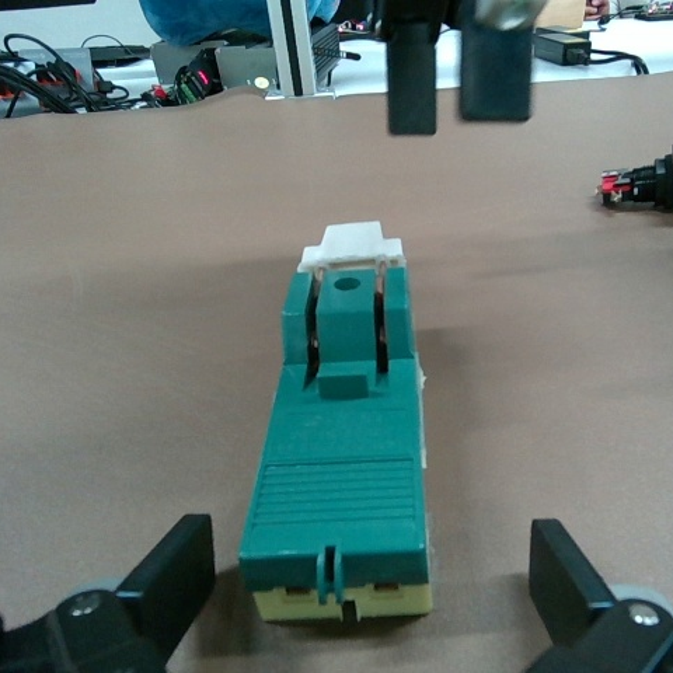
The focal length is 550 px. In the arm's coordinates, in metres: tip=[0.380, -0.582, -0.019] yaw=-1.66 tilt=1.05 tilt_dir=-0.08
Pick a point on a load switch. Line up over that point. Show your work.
Load switch: pixel (348, 449)
Going straight down, the gripper lands at: (372, 548)
Gap right in the image ~ -0.002 m
Gap up in the image ~ 0.003 m
Image right, in the arm's axes = (cos(yaw), sin(yaw)) = (cos(-1.66), sin(-1.66)) = (-0.089, -0.996)
Image up, in the arm's axes = (-sin(yaw), cos(yaw)) = (0.996, -0.089)
Move = gap right * image right + gap up * image up = -0.002 * (-0.089, -0.996) + 0.003 * (0.996, -0.089) = (0.003, 0.002) m
Goal = tip + move = (0.380, -0.582) + (0.003, 0.002) = (0.383, -0.580) m
Distance to move = sqrt(0.003**2 + 0.002**2) = 0.004 m
Already lined up (within 0.02 m)? 0.004 < 0.02, so yes
